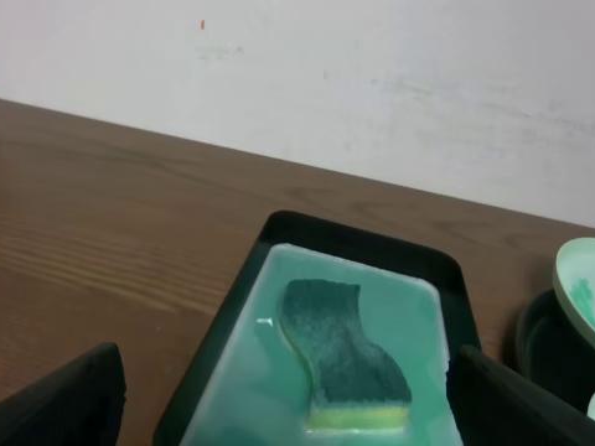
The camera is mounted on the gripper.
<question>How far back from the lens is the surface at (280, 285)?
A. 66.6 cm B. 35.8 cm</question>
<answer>B.</answer>
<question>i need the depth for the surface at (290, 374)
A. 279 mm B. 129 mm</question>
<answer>A.</answer>
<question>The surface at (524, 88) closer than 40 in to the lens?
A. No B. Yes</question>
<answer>B.</answer>
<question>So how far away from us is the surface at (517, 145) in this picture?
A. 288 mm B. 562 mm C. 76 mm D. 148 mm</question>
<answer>B.</answer>
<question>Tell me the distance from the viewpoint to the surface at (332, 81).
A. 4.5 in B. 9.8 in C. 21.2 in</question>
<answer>C.</answer>
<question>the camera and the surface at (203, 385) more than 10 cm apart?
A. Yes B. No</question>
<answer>A.</answer>
